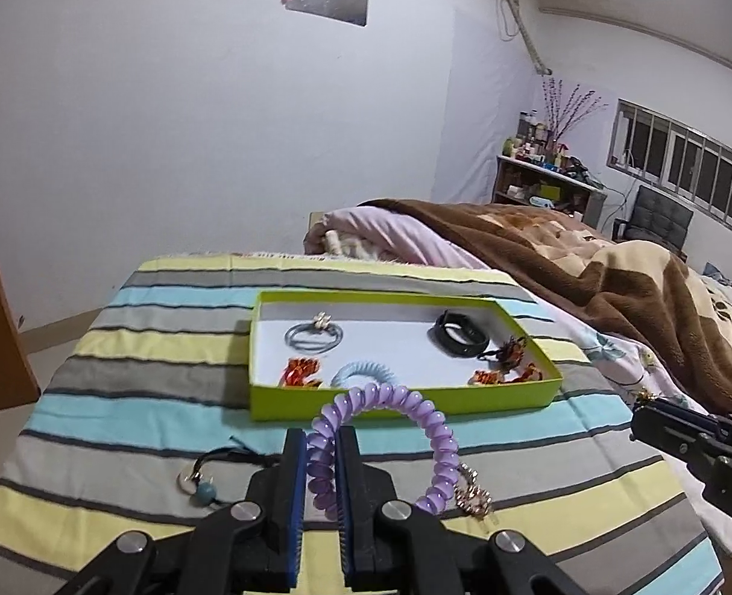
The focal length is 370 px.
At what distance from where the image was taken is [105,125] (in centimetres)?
87.2

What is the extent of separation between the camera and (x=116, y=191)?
992 millimetres

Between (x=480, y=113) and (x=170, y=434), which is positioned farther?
(x=480, y=113)

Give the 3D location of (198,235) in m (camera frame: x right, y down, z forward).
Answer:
(-0.613, -0.245, 1.271)

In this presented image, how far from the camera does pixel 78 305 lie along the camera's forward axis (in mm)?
1032

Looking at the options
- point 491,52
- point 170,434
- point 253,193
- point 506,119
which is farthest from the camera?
point 506,119

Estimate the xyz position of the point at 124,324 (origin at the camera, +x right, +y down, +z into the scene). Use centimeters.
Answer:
(-25.2, 2.2, 33.0)

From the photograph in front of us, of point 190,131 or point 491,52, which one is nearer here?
point 190,131

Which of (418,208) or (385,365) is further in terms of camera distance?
(418,208)

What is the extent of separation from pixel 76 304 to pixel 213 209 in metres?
0.621

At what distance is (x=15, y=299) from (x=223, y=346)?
3.861ft

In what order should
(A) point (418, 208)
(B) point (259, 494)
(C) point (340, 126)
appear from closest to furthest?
(B) point (259, 494), (A) point (418, 208), (C) point (340, 126)

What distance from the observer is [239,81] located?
3.643 ft

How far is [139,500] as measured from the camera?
17.1cm

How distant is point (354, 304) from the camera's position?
0.398 meters

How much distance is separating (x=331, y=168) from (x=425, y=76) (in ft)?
2.445

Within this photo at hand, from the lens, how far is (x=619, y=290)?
0.705 metres

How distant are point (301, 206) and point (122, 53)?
958 mm

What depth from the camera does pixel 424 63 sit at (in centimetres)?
160.3

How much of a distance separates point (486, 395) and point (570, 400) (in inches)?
4.79

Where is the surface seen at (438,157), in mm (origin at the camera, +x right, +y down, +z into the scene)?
(421, -789, 1965)

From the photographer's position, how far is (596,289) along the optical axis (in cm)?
73.0

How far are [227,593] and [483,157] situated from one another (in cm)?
254.4
